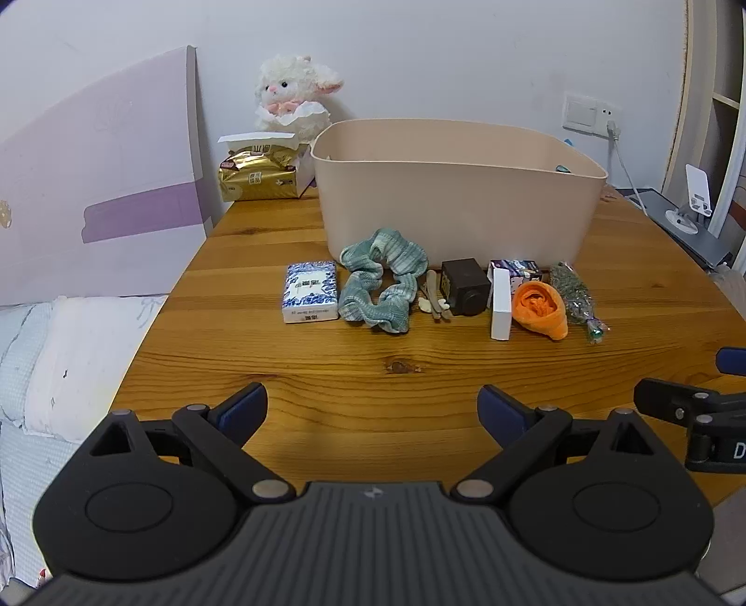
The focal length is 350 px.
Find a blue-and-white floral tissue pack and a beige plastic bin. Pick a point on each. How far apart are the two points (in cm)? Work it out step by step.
Blue-and-white floral tissue pack: pixel (309, 297), depth: about 29.6 cm
Beige plastic bin: pixel (483, 192), depth: about 28.1 cm
Gap in the image plane: about 17.5 cm
Depth gap = 29.6 - 28.1 = 1.5 cm
Total distance = sqrt(gap in the image plane^2 + depth gap^2) = sqrt(17.5^2 + 1.5^2) = 17.6 cm
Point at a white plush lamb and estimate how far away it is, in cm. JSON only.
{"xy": [291, 85], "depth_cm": 50.9}
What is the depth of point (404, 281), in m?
0.301
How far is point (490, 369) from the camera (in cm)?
26.1
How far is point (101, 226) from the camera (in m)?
0.643
